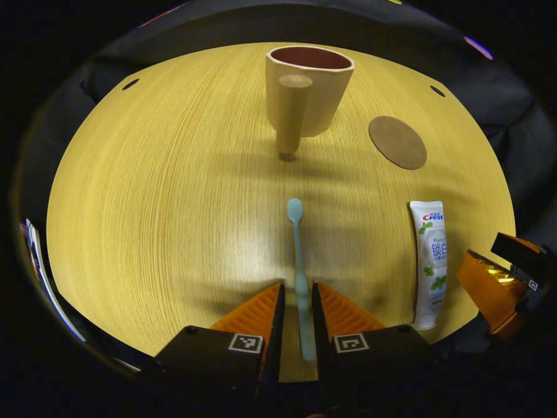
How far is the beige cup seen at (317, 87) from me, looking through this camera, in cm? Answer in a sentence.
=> The image puts the beige cup seen at (317, 87) at a depth of 10.6 centimeters.
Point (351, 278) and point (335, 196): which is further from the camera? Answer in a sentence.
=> Ranking point (351, 278) and point (335, 196) by depth, the farther comes out as point (335, 196).
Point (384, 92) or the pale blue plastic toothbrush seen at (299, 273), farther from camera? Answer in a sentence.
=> Ranking point (384, 92) and the pale blue plastic toothbrush seen at (299, 273) by depth, the farther comes out as point (384, 92).
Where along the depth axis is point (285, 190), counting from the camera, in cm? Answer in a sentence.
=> From the lens, point (285, 190) is about 15.4 centimeters away.
